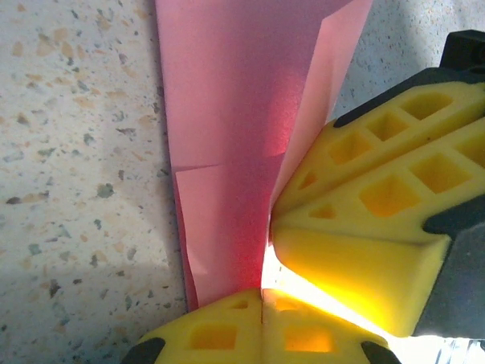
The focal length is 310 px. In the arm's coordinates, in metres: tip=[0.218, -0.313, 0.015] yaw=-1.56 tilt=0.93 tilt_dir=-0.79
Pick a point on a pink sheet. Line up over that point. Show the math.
Pink sheet: pixel (254, 68)
Spot straight below the gripper: (245, 303)
Offset right in the picture ≈ -0.005 m (as if seen from straight overhead; perspective puts the point's pixel right of the landing spot)
Offset up in the picture ≈ 0.072 m
Picture right, in the arm's axes = (cos(yaw), sin(yaw)) = (cos(-1.56), sin(-1.56)) = (0.011, -1.000)
Picture up, in the arm's axes = (-sin(yaw), cos(yaw)) = (1.000, 0.011)
Move = offset right * picture right + offset up * picture up = -0.005 * (0.011, -1.000) + 0.072 * (1.000, 0.011) = (0.072, 0.006) m
New position = tip + move = (0.218, -0.313) + (0.072, 0.006) = (0.290, -0.307) m
Length of the move = sqrt(0.072^2 + 0.006^2) = 0.072 m
Lined up before moving (within 0.02 m)? 0.072 >= 0.02, so no
